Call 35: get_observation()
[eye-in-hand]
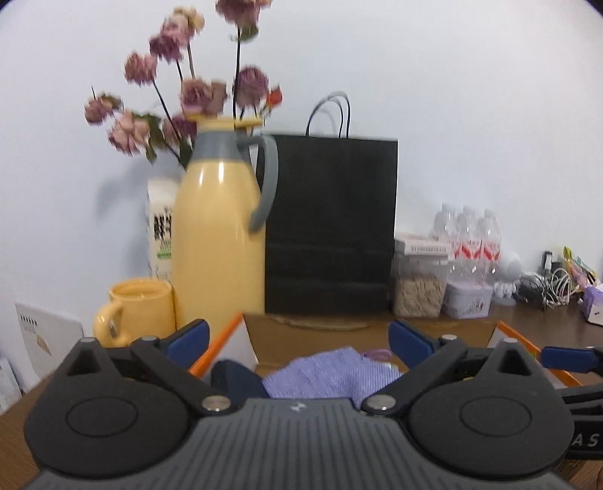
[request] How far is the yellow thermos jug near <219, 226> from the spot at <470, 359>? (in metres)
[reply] 0.318 meters
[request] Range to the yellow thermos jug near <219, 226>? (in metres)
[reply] 0.345 meters
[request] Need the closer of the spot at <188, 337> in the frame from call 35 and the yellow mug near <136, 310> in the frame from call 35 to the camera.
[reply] the spot at <188, 337> in the frame from call 35
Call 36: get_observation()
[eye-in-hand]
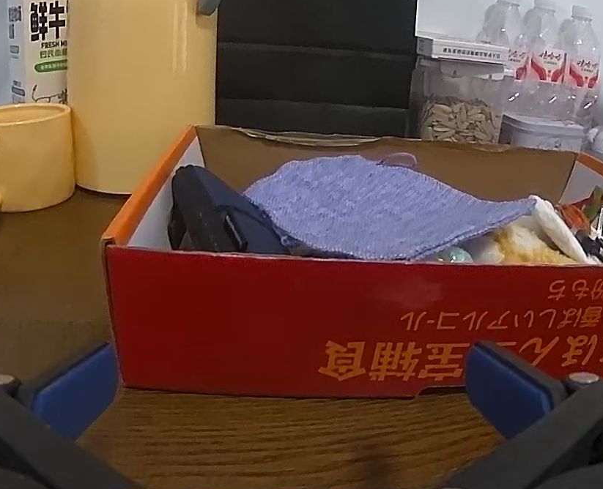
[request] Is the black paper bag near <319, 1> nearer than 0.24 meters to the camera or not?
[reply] no
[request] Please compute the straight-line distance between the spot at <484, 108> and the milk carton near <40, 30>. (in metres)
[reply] 0.498 meters
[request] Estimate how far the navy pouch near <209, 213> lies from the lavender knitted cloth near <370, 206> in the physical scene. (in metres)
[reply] 0.089 meters
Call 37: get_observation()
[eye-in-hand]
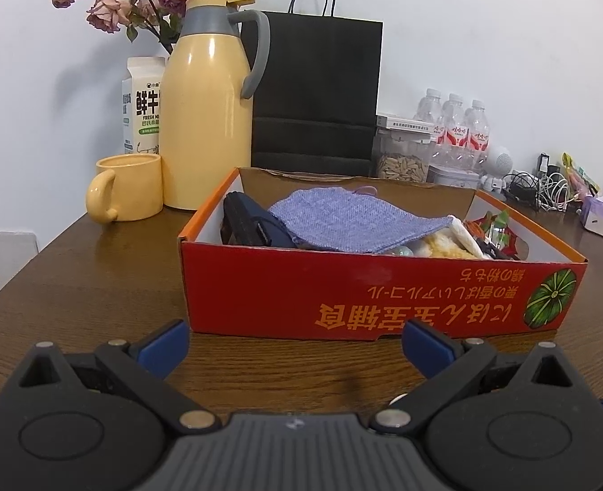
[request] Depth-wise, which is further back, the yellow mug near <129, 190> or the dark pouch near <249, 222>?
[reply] the yellow mug
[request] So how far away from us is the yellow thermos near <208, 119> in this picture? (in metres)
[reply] 0.409 meters
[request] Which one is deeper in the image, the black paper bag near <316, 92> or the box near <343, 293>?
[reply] the black paper bag
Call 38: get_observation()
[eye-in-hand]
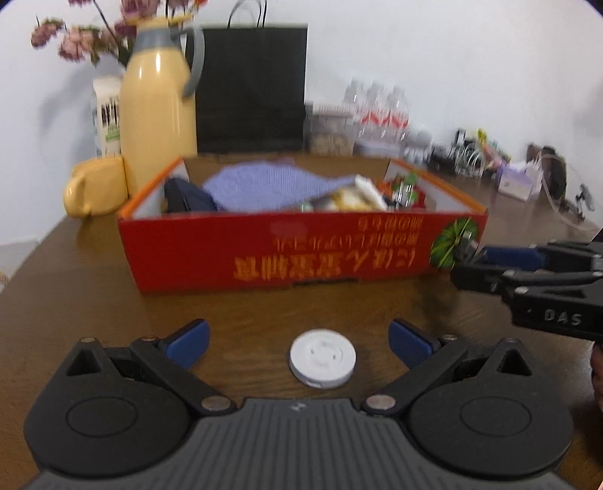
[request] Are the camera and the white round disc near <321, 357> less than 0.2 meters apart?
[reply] yes
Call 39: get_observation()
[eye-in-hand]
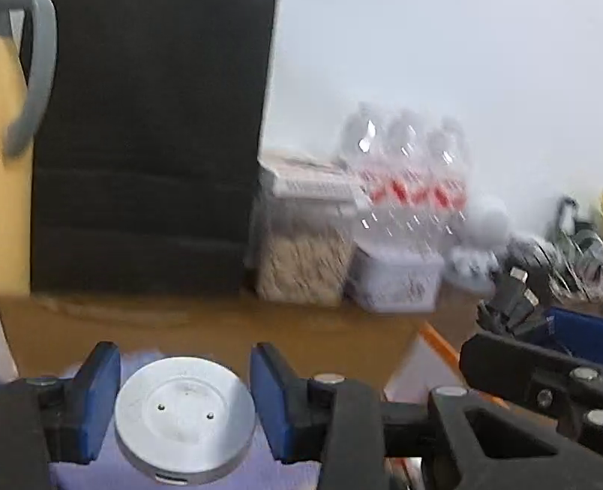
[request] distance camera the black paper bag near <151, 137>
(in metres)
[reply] 0.537 meters
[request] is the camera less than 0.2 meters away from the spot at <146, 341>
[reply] no
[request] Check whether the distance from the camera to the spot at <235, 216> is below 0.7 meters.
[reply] yes
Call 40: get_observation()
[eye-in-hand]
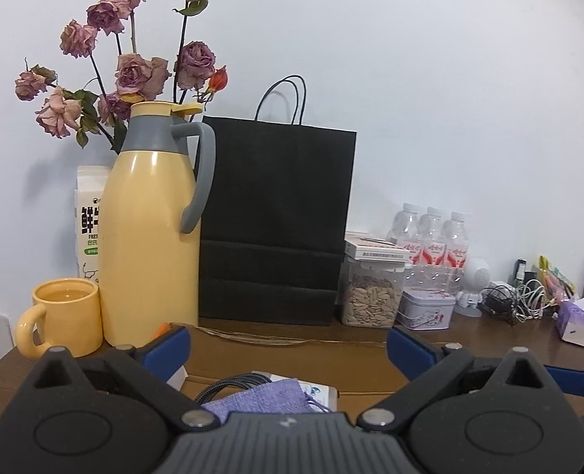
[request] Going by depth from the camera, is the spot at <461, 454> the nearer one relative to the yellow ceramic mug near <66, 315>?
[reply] yes
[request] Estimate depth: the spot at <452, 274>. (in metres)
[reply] 0.608 meters
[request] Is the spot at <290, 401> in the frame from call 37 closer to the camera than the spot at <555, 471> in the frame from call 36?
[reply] no
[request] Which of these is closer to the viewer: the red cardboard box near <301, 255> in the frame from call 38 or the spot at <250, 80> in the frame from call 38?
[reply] the red cardboard box near <301, 255> in the frame from call 38
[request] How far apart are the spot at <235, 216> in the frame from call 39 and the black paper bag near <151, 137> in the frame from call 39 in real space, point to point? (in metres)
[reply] 0.121 meters
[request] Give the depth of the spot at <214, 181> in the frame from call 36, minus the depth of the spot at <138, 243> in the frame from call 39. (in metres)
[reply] -0.251 meters
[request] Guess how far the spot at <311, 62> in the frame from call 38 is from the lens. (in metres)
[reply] 0.596 meters
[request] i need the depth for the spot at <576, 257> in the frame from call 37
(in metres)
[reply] 0.227 meters
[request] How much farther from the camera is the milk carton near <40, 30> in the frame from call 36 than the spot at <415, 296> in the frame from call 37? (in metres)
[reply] 0.257 meters
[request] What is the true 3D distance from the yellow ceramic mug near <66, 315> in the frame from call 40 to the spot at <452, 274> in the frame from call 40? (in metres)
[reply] 0.699 meters
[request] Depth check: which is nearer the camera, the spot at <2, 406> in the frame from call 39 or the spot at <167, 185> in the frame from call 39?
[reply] the spot at <2, 406> in the frame from call 39
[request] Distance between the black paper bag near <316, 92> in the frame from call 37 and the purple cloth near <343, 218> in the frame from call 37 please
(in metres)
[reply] 0.360 meters
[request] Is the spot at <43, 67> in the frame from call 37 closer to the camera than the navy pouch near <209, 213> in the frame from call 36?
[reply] no
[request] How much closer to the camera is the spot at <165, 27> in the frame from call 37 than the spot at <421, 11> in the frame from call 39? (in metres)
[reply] 0.247 meters
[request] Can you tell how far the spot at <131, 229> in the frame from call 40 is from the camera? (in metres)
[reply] 0.318 meters
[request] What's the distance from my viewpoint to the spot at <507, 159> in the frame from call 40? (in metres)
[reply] 0.645 meters
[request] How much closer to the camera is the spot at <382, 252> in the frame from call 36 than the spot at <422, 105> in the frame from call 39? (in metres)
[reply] 0.513 meters
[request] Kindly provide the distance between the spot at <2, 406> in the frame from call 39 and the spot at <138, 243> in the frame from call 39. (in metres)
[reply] 0.493 meters
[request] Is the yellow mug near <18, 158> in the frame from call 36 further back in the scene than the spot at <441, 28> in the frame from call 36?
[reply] no
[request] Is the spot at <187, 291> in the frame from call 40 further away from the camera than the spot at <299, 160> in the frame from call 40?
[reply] no
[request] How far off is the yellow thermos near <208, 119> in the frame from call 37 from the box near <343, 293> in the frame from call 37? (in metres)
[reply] 0.318 meters
